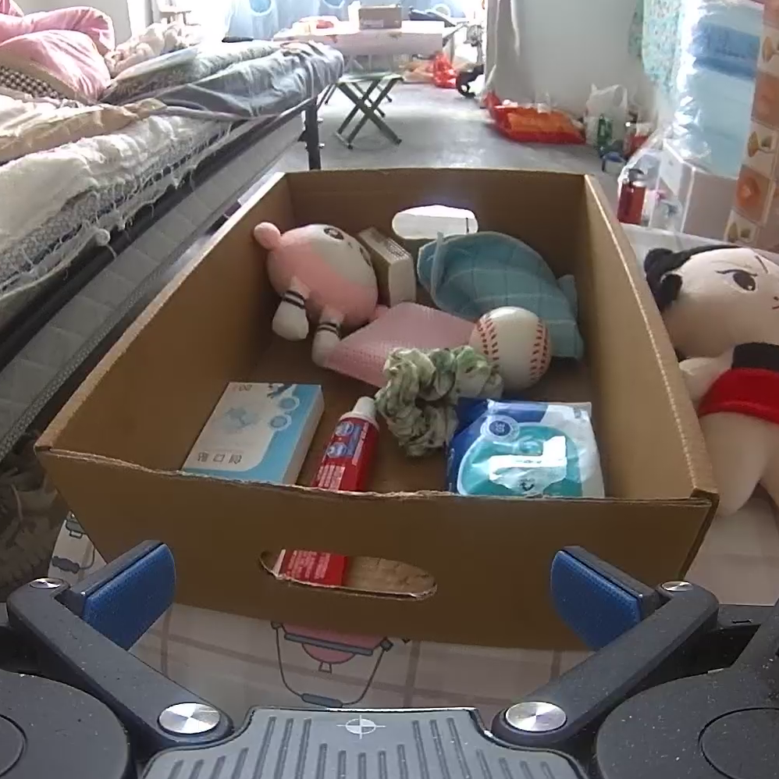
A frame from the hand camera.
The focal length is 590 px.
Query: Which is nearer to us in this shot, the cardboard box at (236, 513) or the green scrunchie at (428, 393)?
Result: The closer one is the cardboard box.
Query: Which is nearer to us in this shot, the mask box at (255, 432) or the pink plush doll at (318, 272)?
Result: The mask box is nearer.
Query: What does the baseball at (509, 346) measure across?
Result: Around 56 mm across.
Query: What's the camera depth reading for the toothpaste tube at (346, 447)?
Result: It's about 351 mm away.
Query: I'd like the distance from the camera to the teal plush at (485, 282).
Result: About 460 mm.
